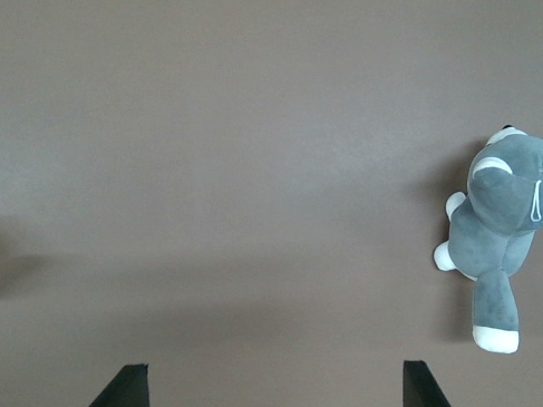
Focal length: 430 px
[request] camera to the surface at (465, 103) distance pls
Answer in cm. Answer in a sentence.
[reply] The distance from the camera to the surface at (465, 103) is 59 cm.
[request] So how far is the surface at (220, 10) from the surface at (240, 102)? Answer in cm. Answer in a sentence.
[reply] In the real scene, the surface at (220, 10) and the surface at (240, 102) are separated by 13 cm, point to point.
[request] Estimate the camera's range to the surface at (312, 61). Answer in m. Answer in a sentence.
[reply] The camera is separated from the surface at (312, 61) by 0.61 m.
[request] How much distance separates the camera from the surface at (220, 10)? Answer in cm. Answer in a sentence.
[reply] The distance between the lens and the surface at (220, 10) is 61 cm.
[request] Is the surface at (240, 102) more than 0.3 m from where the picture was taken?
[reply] Yes.
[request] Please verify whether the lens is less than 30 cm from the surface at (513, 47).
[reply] No.
